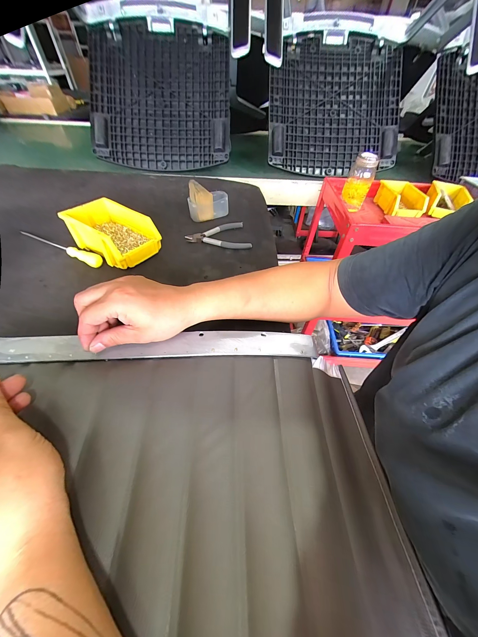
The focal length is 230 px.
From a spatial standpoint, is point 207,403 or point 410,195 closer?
point 207,403

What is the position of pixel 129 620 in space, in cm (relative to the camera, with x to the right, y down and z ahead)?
(-7.5, 20.6, 15.5)

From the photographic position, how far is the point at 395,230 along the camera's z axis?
0.60m

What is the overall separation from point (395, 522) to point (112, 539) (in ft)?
0.86

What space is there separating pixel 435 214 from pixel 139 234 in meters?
0.92

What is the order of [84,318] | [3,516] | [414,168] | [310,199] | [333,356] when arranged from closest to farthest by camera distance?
[3,516], [84,318], [310,199], [333,356], [414,168]

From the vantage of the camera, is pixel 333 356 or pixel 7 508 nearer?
pixel 7 508

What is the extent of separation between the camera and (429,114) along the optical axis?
1.24m

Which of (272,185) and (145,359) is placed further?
(272,185)

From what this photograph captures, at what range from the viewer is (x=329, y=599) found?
17.0 cm

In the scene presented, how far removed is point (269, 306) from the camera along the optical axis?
0.33 meters

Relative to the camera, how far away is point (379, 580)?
0.19 m

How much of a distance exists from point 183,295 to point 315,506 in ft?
0.84

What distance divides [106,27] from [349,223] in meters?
1.15

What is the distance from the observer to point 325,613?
164 mm

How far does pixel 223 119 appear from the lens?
87.7cm

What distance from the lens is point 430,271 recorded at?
0.24m

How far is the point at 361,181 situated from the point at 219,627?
0.97m

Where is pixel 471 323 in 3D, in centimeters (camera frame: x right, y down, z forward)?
(20.7, 0.4, 20.3)

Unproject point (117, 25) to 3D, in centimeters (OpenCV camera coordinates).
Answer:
(-45.1, -108.9, 84.5)

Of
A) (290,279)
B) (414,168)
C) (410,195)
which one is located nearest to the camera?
(290,279)

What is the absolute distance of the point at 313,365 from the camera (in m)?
0.31

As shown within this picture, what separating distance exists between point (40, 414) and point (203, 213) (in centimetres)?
50.1
